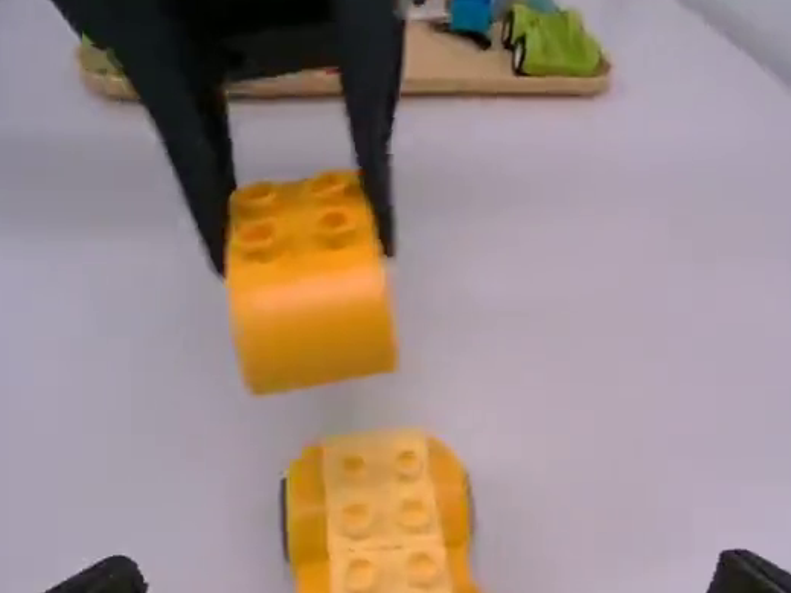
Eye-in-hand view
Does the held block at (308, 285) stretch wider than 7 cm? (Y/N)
N
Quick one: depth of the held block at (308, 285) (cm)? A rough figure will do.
12
